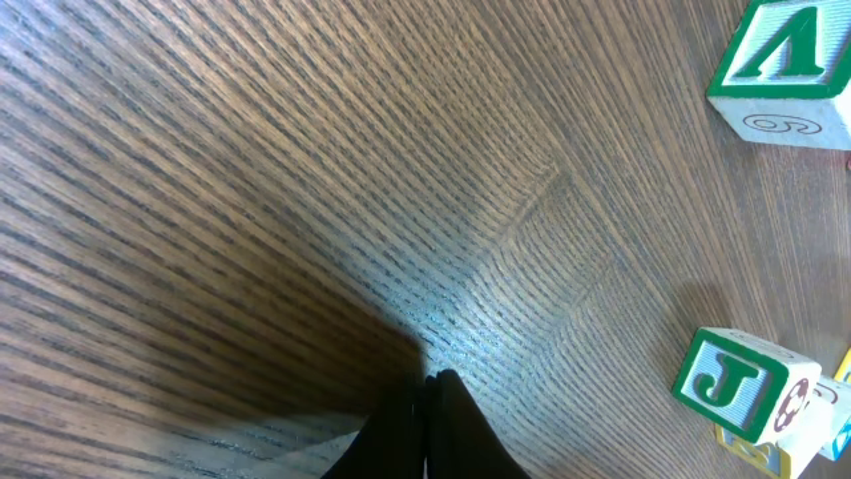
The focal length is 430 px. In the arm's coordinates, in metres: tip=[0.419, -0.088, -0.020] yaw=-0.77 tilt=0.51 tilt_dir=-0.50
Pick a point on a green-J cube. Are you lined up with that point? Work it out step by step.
Green-J cube: pixel (746, 381)
Where the gripper would land: (416, 384)
Gap right in the picture ≈ 0.116 m
Gap up in the picture ≈ -0.028 m
Picture right, in the arm's axes = (cos(yaw), sin(yaw)) = (cos(-0.77), sin(-0.77)) = (0.718, -0.696)
Picture up, in the arm's axes = (-sin(yaw), cos(yaw)) = (0.696, 0.718)
Move = gap right × picture right + gap up × picture up = 0.116 × (0.718, -0.696) + (-0.028) × (0.696, 0.718) = (0.064, -0.101) m
Goal = tip + move = (0.419, -0.088) + (0.064, -0.101) = (0.483, -0.189) m
Distance to move = √(0.064² + (-0.101)²) = 0.120 m
Lined up (within 0.02 m)? 0.120 ≥ 0.02, so no
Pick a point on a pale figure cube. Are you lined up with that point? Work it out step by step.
Pale figure cube: pixel (778, 93)
Where the gripper would land: (416, 384)
Gap right in the picture ≈ 0.093 m
Gap up in the picture ≈ 0.064 m
Picture right, in the arm's axes = (cos(yaw), sin(yaw)) = (cos(-0.77), sin(-0.77)) = (0.718, -0.696)
Picture up, in the arm's axes = (-sin(yaw), cos(yaw)) = (0.696, 0.718)
Move = gap right × picture right + gap up × picture up = 0.093 × (0.718, -0.696) + 0.064 × (0.696, 0.718) = (0.111, -0.019) m
Goal = tip + move = (0.419, -0.088) + (0.111, -0.019) = (0.530, -0.107) m
Distance to move = √(0.111² + (-0.019)²) = 0.113 m
Lined up (within 0.02 m)? 0.113 ≥ 0.02, so no
